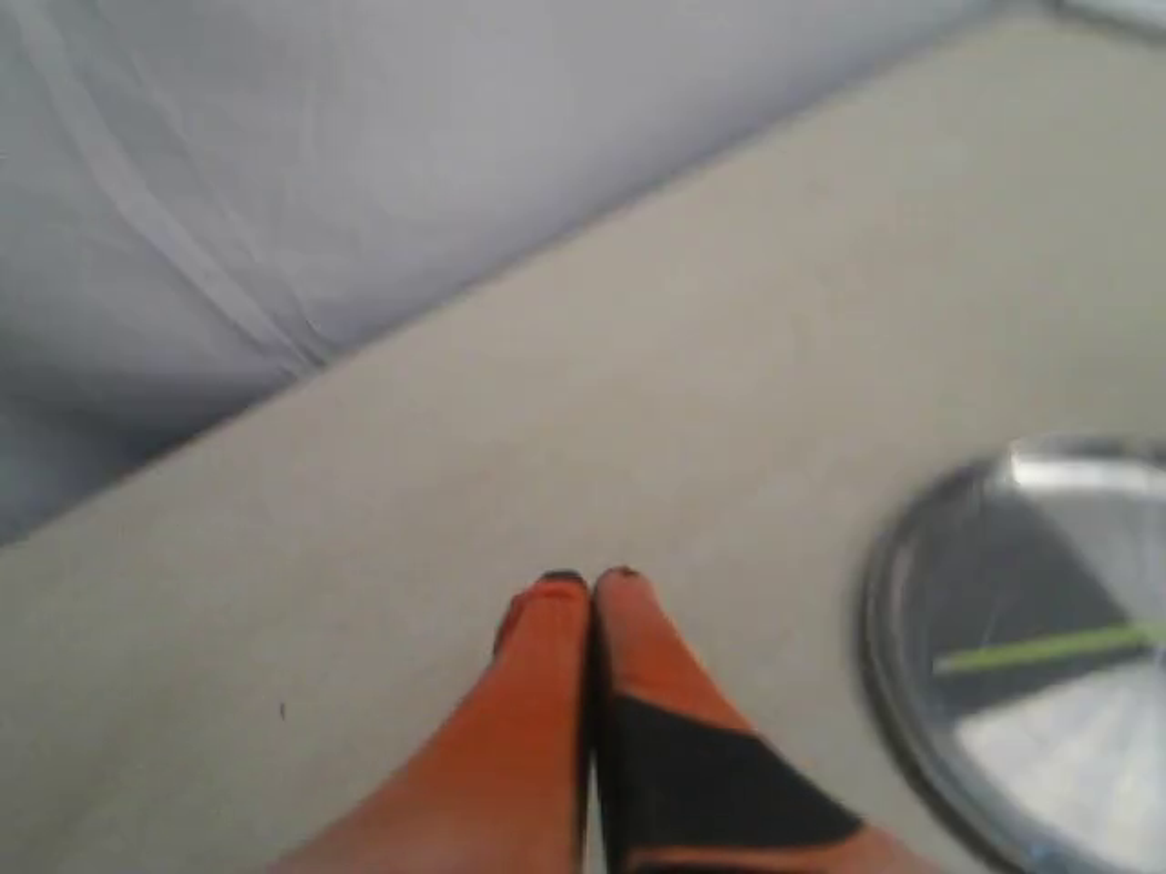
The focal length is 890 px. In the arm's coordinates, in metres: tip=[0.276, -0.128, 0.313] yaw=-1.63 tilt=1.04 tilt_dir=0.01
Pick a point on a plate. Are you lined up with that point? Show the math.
Plate: pixel (889, 618)
Going straight down, the gripper lands: below the picture
Error right in the picture ≈ 0.116 m
Error up in the picture ≈ 0.145 m
Picture right, in the arm's axes = (cos(yaw), sin(yaw)) = (cos(-1.63), sin(-1.63)) = (-0.059, -0.998)
Picture up, in the arm's axes = (-sin(yaw), cos(yaw)) = (0.998, -0.059)
Move = error right × picture right + error up × picture up = 0.116 × (-0.059, -0.998) + 0.145 × (0.998, -0.059) = (0.138, -0.124) m
Target = tip + move = (0.276, -0.128) + (0.138, -0.124) = (0.414, -0.252) m
Distance to move = √(0.138² + (-0.124)²) = 0.186 m
Lined up (within 0.02 m)? 0.186 ≥ 0.02, so no
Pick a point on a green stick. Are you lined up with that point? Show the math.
Green stick: pixel (1046, 647)
Going straight down, the gripper lands: below the picture
Error right in the picture ≈ 0.184 m
Error up in the picture ≈ 0.127 m
Picture right, in the arm's axes = (cos(yaw), sin(yaw)) = (cos(-1.63), sin(-1.63)) = (-0.059, -0.998)
Picture up, in the arm's axes = (-sin(yaw), cos(yaw)) = (0.998, -0.059)
Move = error right × picture right + error up × picture up = 0.184 × (-0.059, -0.998) + 0.127 × (0.998, -0.059) = (0.116, -0.191) m
Target = tip + move = (0.276, -0.128) + (0.116, -0.191) = (0.392, -0.319) m
Distance to move = √(0.116² + (-0.191)²) = 0.223 m
Lined up (within 0.02 m)? 0.223 ≥ 0.02, so no
